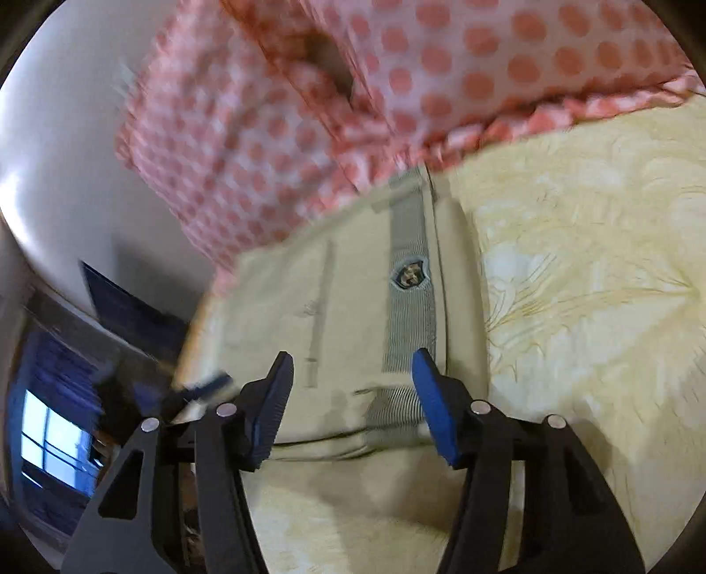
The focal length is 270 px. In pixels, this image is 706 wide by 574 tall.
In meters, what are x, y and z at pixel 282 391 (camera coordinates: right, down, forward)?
(-0.028, 0.041, 0.099)

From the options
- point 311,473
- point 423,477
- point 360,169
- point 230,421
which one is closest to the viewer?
point 230,421

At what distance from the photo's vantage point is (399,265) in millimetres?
179

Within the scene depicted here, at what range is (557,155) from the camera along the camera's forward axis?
13.9 cm

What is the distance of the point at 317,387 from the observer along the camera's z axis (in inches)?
7.01

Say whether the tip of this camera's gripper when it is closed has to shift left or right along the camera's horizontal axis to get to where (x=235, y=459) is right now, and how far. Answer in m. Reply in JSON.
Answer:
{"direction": "left", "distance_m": 0.034}

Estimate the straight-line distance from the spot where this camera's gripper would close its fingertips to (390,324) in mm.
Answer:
42

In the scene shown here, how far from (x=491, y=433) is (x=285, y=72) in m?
0.381

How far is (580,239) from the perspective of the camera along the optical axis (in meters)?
0.109

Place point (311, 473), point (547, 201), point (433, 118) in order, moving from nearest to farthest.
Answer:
1. point (547, 201)
2. point (311, 473)
3. point (433, 118)

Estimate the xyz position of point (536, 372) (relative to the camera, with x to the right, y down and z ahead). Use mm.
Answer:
(84, 39, 100)

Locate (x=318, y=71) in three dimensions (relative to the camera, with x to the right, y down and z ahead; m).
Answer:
(-0.046, -0.285, 0.274)

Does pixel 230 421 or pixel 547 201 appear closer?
pixel 230 421

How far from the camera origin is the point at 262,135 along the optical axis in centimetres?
29.8

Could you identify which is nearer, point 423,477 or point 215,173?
point 423,477

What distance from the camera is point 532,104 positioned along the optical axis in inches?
6.47

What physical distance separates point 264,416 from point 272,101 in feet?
1.114

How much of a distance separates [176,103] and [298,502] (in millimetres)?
515

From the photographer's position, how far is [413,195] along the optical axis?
202mm

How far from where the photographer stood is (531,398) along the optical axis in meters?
0.096

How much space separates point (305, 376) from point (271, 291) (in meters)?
0.139

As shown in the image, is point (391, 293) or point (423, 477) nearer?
point (423, 477)

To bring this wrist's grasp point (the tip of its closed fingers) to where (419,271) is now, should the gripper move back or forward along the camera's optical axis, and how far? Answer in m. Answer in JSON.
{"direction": "forward", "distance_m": 0.034}

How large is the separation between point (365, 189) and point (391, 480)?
254 mm

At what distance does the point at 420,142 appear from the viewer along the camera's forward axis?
0.823ft

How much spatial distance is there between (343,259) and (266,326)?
11.3cm

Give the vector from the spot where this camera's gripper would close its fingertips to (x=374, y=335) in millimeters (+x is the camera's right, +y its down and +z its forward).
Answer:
(12, -7, 38)
